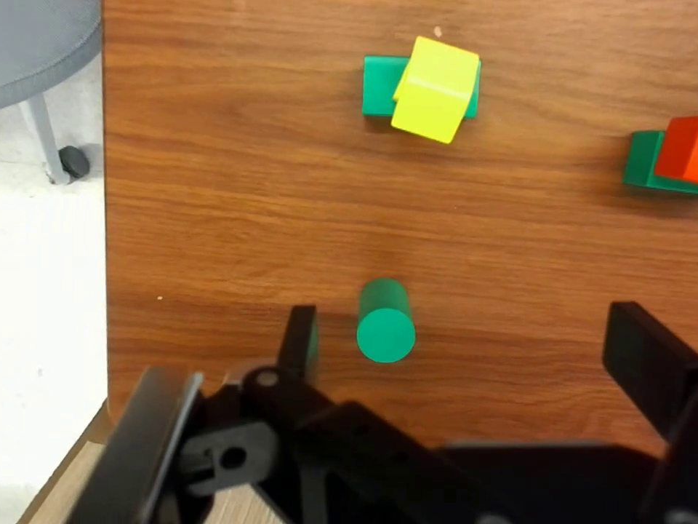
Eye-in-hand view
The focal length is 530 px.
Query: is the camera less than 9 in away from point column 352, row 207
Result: no
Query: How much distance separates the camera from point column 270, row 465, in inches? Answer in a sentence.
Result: From where the picture was taken, point column 270, row 465 is about 4.6 in away.
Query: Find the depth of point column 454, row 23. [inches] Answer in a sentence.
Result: Measured from the camera, point column 454, row 23 is 11.7 in away.
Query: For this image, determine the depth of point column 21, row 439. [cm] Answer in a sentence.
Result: Along the camera's viewing axis, point column 21, row 439 is 131.3 cm out.
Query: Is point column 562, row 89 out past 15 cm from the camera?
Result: yes
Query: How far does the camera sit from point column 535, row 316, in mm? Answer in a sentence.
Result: In this image, the depth of point column 535, row 316 is roughly 330 mm.
